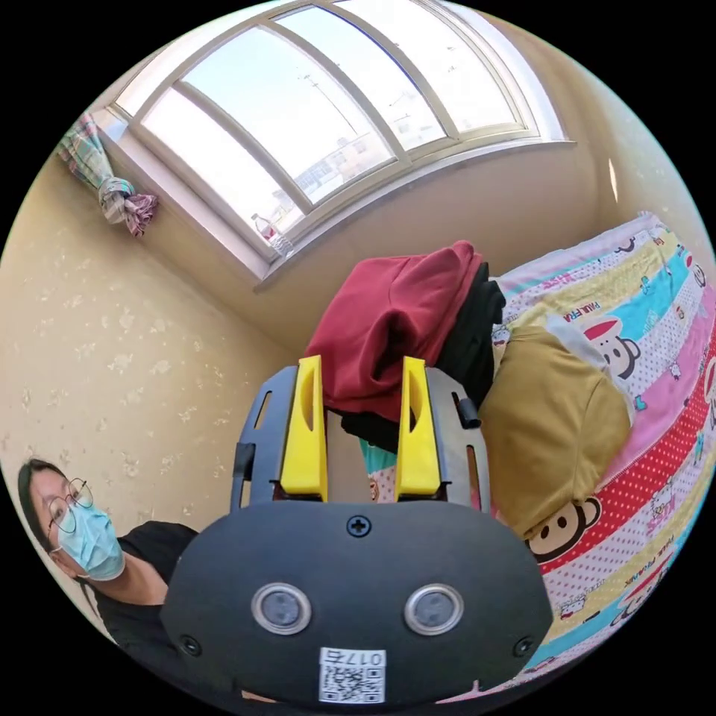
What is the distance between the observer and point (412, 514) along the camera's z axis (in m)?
0.045

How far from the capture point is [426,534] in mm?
41

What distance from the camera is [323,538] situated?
0.041 m

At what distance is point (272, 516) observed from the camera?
0.145 feet

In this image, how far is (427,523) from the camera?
0.043 m

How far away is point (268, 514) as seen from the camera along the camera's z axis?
4.4 cm

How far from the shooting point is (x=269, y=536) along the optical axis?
4.0 cm

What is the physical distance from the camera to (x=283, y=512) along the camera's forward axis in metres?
0.046
